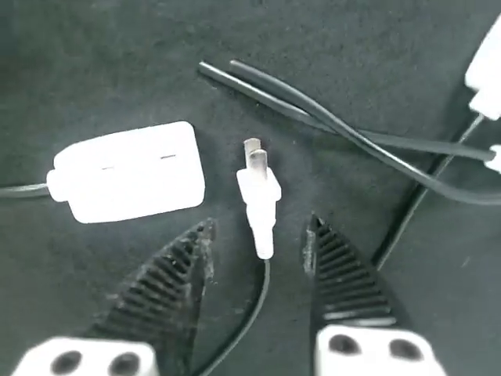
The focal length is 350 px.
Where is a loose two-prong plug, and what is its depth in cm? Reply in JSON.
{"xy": [258, 191], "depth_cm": 14.2}
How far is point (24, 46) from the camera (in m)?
0.12
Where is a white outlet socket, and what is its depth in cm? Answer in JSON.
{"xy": [128, 170], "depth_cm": 12.6}
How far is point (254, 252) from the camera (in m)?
0.17
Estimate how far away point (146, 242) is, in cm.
15.7
